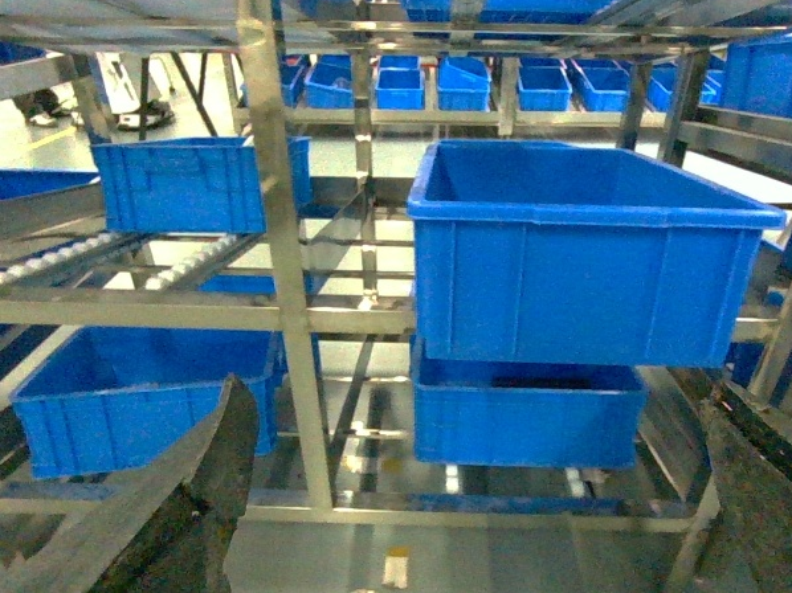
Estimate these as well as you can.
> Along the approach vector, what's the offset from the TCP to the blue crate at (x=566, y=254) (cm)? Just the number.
37.8
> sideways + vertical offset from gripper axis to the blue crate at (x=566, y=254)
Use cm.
right 11.9; down 16.2
